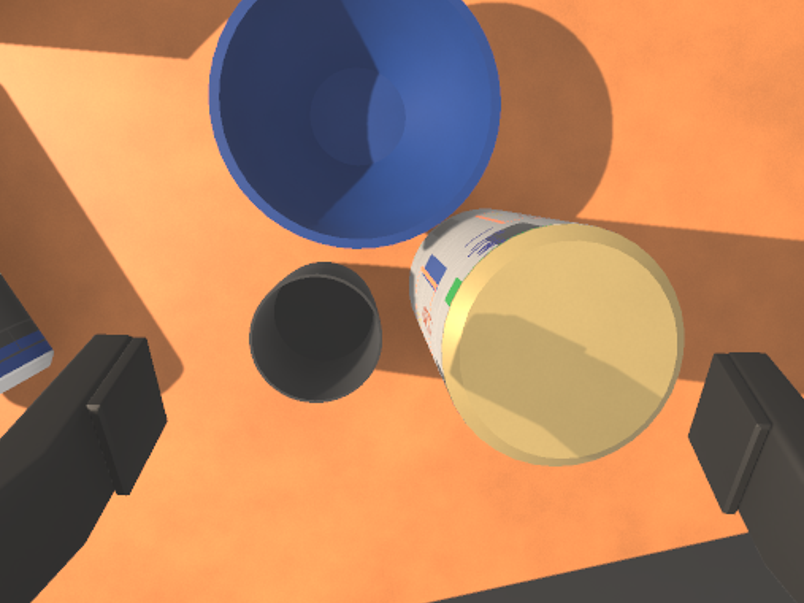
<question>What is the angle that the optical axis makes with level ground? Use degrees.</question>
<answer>79 deg</answer>
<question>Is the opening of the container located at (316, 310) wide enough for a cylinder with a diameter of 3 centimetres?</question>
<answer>yep</answer>
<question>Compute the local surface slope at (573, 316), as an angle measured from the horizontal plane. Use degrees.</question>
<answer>0 deg</answer>
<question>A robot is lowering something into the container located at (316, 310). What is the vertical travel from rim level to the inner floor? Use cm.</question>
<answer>5 centimetres</answer>
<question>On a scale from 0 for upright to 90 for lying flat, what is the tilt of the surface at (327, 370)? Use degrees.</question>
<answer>2 deg</answer>
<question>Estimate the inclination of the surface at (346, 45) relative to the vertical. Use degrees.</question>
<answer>37 deg</answer>
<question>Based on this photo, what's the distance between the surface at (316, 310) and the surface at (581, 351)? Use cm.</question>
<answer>14 centimetres</answer>
